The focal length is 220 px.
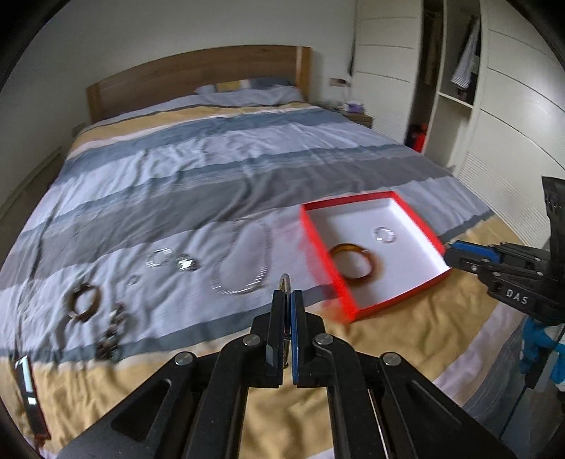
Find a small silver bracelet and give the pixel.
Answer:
[384,235]

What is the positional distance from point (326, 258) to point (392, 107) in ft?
5.638

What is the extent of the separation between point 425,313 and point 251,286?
10.04 inches

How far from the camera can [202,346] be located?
22.1cm

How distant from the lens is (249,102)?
4.023 ft

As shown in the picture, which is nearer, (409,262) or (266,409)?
(266,409)

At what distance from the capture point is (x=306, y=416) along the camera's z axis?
169 millimetres

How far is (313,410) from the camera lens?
17.4 cm

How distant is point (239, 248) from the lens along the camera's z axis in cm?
33.9

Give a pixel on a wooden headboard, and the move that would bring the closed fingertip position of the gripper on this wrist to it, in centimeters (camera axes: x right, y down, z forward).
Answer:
(197, 75), offset (-66.7, -127.0, 104.7)

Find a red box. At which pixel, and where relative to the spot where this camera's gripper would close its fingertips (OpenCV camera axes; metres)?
(395, 301), offset (0.145, 0.047, 0.126)

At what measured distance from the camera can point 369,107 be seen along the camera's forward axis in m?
1.593

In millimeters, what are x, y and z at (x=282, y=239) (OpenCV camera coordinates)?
(-7, -1, 357)

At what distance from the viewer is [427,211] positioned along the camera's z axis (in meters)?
0.427

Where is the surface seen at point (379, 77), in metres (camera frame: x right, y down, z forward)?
(0.776, -1.376, 1.327)

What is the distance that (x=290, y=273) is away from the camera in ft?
1.014

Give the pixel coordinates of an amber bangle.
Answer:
[367,273]

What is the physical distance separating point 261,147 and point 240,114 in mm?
594

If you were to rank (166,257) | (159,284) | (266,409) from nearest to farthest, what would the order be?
(266,409) < (159,284) < (166,257)

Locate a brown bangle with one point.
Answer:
(82, 301)

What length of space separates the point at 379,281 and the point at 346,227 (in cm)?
11.9

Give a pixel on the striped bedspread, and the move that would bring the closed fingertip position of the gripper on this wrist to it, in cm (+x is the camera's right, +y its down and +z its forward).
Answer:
(212, 159), offset (-22.2, -27.5, 45.6)

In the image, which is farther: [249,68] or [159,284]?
[249,68]
